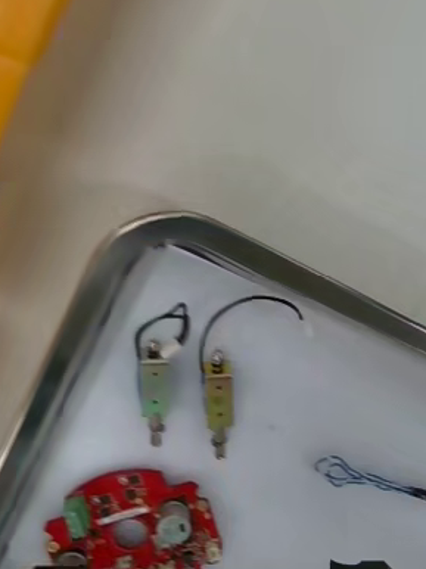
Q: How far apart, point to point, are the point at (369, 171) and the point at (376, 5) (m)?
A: About 0.070 m apart.
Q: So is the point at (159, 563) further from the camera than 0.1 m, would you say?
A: Yes.
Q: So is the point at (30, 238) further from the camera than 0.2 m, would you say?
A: Yes.
